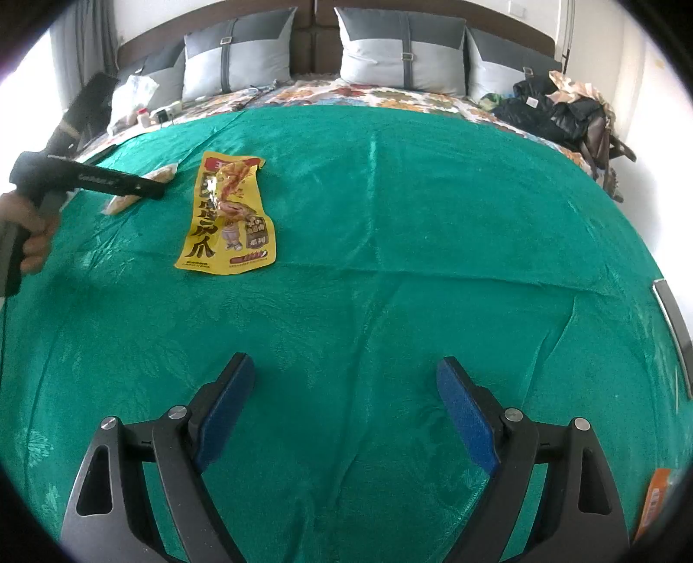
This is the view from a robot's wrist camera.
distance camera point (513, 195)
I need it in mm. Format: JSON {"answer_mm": 223}
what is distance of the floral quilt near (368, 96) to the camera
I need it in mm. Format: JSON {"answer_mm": 729}
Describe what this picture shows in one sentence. A gripper's two open jaws reach over a bed covered with a green cloth, where a yellow snack packet lies near a hand holding a black device, with grey pillows against the headboard behind.
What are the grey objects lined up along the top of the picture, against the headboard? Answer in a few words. Two-tone grey pillows with straps
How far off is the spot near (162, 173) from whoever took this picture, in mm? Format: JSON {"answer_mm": 223}
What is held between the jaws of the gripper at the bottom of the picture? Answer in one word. Nothing
